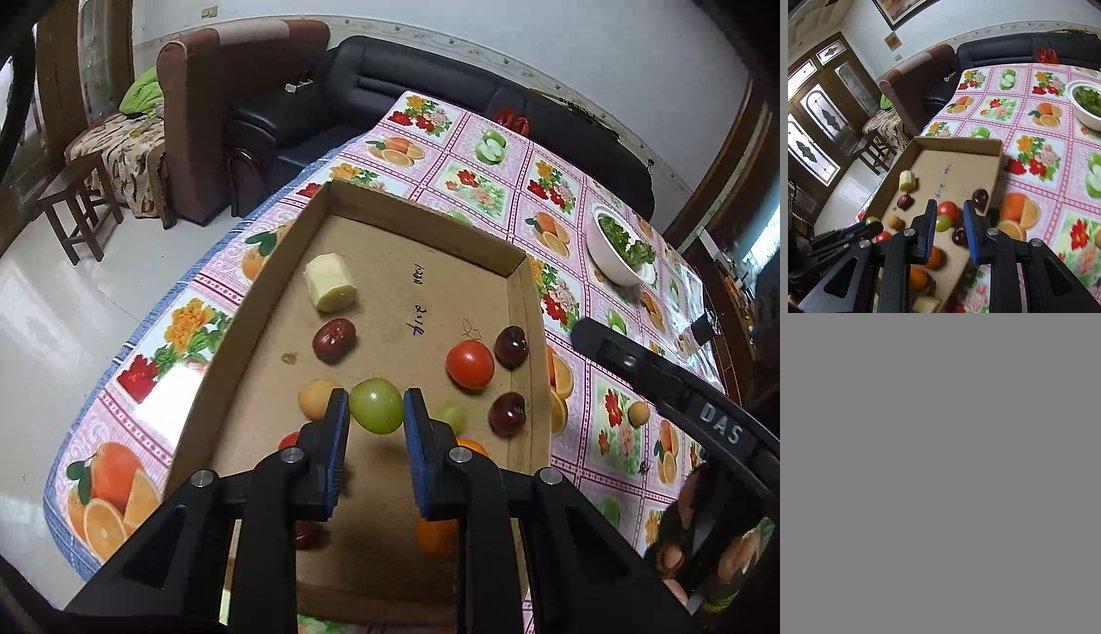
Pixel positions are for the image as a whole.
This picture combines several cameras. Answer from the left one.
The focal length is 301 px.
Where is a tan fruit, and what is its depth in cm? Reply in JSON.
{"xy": [312, 399], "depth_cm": 16.0}
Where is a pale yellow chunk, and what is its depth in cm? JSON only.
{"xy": [330, 284], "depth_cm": 19.6}
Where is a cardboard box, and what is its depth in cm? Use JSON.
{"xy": [419, 222], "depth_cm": 26.5}
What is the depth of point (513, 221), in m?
0.350
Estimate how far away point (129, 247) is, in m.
1.115
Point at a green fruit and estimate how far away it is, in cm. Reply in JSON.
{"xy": [377, 412], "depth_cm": 11.2}
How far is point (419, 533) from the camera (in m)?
0.133
